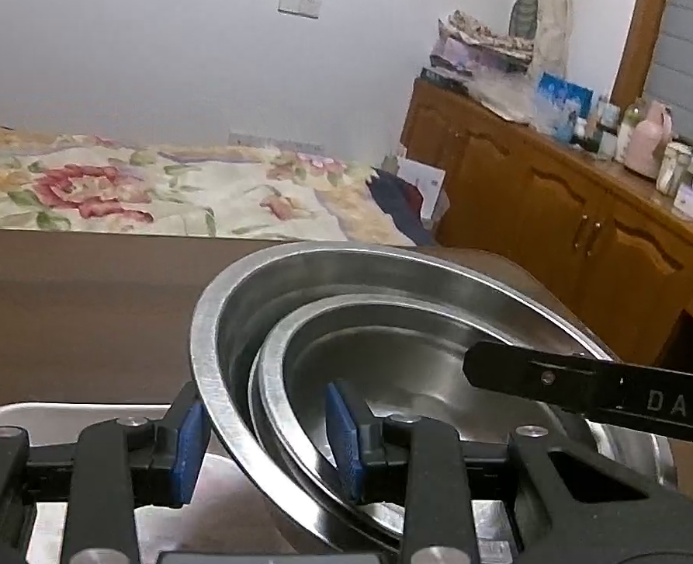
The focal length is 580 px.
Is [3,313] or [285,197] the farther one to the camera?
[285,197]

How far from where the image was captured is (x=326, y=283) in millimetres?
219

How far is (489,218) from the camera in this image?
1.99 meters

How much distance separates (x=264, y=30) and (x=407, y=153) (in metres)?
0.81

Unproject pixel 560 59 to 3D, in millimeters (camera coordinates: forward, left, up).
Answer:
(2104, -887, 878)

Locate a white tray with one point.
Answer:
(83,412)

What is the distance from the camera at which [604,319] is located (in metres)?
1.52

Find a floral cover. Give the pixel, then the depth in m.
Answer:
(83,180), 1.152 m

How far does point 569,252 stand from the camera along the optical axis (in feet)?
5.43

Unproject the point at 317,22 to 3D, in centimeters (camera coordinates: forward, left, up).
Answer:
(214.0, 9.5, 103.0)

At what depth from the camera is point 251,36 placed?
6.789ft

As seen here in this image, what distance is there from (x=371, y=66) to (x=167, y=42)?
0.85 meters

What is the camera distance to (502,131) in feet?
6.32

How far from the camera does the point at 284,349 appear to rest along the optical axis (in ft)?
0.58

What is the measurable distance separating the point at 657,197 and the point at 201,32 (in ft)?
5.49

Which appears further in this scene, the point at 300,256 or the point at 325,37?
the point at 325,37

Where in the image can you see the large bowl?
[392, 277]

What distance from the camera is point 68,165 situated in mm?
1195

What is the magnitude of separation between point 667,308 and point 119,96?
6.431 feet

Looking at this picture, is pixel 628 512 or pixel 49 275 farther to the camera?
pixel 49 275

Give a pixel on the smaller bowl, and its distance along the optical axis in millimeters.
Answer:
(409, 366), 226 millimeters
